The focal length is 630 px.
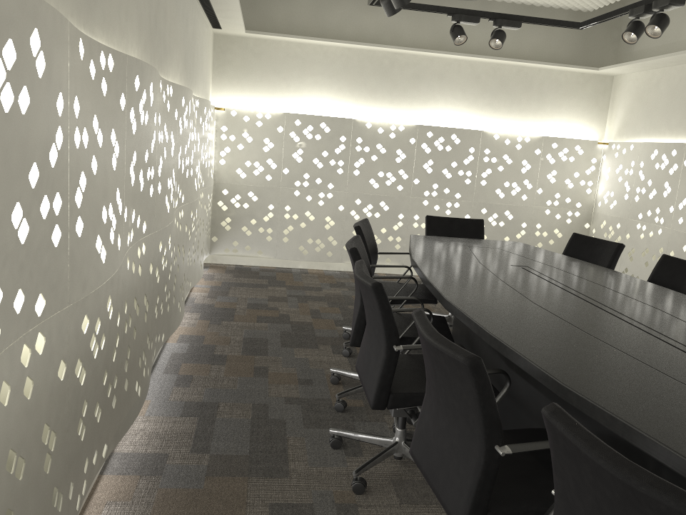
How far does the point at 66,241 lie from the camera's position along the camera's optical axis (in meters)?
1.48

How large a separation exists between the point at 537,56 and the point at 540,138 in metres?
0.76

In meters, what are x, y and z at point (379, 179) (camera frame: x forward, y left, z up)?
(5.74, -0.33, 0.70)

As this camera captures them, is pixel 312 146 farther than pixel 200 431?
Yes

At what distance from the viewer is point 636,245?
5333 millimetres

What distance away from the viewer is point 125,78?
1980 millimetres

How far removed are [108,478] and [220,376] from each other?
3.35ft

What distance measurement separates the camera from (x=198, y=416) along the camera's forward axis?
2702 millimetres

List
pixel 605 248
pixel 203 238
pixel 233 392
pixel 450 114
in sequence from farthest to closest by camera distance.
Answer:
pixel 450 114 > pixel 203 238 > pixel 605 248 > pixel 233 392

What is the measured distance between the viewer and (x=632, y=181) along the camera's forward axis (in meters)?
5.44

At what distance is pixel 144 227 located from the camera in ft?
9.11

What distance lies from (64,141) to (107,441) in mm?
1096

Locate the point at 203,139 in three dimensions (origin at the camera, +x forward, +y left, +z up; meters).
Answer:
(4.52, 0.99, 0.84)

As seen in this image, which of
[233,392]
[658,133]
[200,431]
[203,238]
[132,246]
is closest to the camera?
[132,246]

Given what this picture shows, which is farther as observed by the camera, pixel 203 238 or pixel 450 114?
pixel 450 114

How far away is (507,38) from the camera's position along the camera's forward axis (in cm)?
579

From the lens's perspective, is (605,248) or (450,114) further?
(450,114)

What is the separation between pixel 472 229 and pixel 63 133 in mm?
3345

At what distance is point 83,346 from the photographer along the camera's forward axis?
64.8 inches

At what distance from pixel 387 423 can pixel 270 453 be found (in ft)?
1.93

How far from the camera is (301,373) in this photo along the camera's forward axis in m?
3.30

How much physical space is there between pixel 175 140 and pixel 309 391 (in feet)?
4.61

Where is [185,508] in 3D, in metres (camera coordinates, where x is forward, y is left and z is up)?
(2.03, 0.51, -0.81)
